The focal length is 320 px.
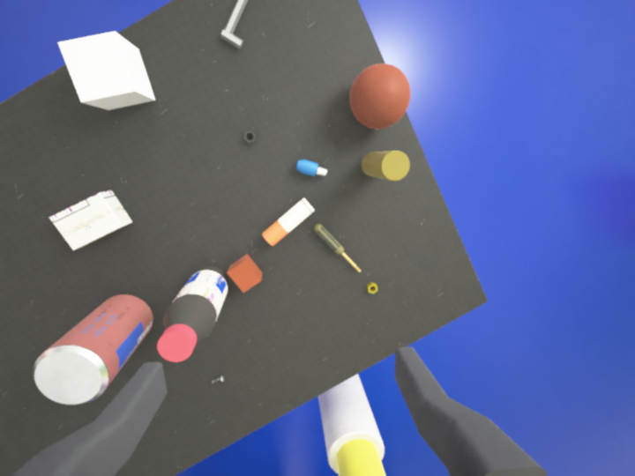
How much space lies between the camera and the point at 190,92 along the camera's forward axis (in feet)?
1.19

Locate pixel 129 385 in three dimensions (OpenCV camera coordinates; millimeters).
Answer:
(-60, 47, 101)

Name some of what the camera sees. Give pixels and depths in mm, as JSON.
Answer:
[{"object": "bottle", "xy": [193, 313], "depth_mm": 306}, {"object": "screwdriver", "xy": [332, 243], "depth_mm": 413}, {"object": "battery", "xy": [287, 221], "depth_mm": 390}, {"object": "block", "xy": [244, 273], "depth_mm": 393}, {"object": "cylinder", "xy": [386, 165], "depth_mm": 324}, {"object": "plug", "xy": [310, 168], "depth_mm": 382}]

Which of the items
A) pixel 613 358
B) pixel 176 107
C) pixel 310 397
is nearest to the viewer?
pixel 176 107

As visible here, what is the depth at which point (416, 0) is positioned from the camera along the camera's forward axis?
98.7 cm

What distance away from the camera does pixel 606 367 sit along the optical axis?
144.8 centimetres

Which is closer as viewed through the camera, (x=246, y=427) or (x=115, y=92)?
(x=115, y=92)

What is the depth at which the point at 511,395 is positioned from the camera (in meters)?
1.43

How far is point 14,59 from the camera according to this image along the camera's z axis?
906 millimetres

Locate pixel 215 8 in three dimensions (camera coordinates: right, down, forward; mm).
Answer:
(-111, -249, 344)

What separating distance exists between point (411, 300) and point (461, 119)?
885mm

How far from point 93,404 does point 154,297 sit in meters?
0.19

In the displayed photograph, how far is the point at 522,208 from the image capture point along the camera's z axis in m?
1.20

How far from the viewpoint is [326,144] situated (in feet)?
1.29

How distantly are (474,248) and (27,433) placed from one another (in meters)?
1.30

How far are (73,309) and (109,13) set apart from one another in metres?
0.93

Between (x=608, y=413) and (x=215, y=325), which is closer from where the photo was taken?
(x=215, y=325)

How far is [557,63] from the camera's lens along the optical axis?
108.5 centimetres
